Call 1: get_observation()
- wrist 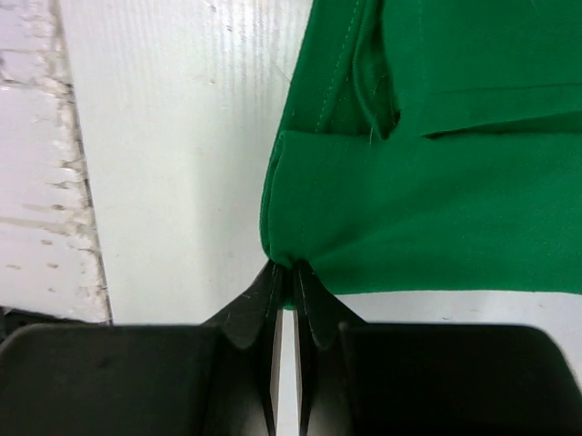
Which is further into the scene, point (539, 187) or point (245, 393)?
point (539, 187)

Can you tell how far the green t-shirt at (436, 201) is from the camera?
17.1 cm

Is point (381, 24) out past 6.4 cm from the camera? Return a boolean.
true

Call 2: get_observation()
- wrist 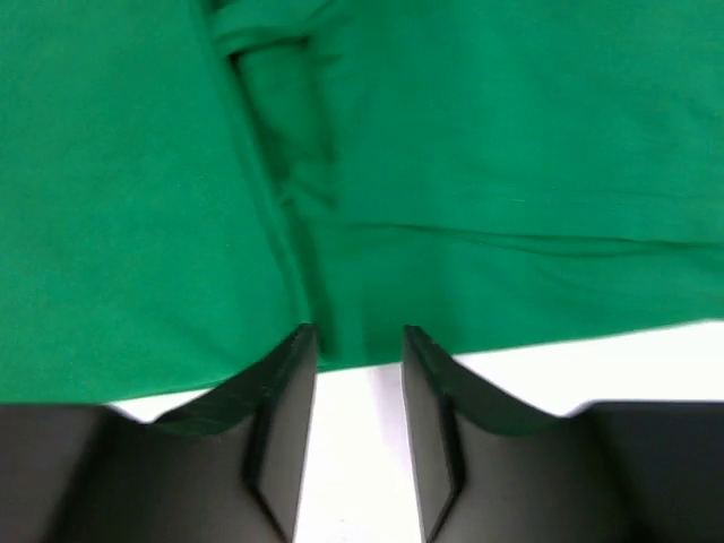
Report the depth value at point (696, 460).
3.1 cm

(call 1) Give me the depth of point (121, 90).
18.7 cm

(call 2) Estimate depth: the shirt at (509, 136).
18.6 cm

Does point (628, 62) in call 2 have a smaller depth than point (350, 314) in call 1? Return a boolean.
false

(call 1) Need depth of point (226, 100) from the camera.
18.0 cm

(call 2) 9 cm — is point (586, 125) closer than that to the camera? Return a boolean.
false

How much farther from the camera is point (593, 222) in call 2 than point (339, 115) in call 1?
3.0 cm

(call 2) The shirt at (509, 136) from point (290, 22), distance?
9.8 cm

